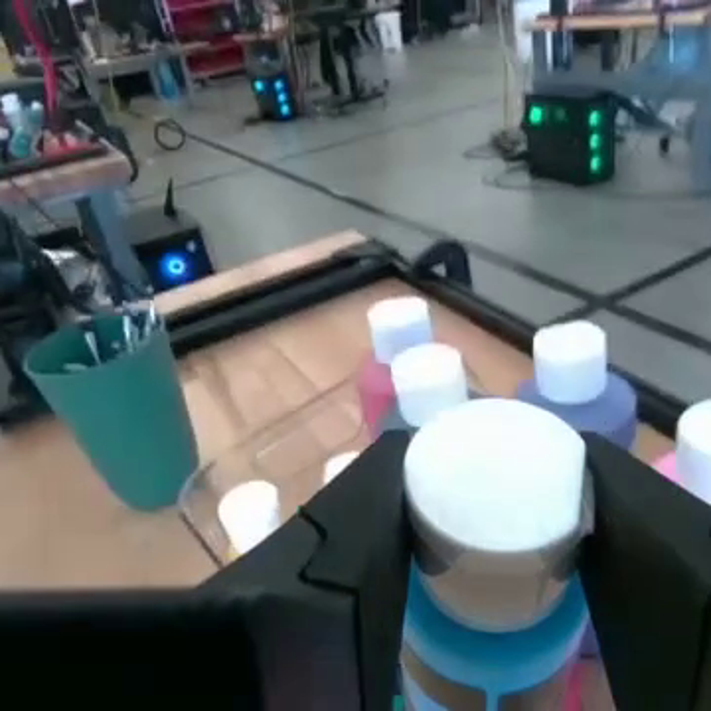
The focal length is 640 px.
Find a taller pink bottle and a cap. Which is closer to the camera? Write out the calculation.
Taller pink bottle: pixel (401, 328), depth ≈ 27.4 cm
Cap: pixel (571, 362), depth ≈ 23.4 cm
Comparison: 23.4 < 27.4
Closer: cap
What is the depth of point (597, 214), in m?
3.19
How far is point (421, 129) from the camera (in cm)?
521.4
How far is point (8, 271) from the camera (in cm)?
52.7
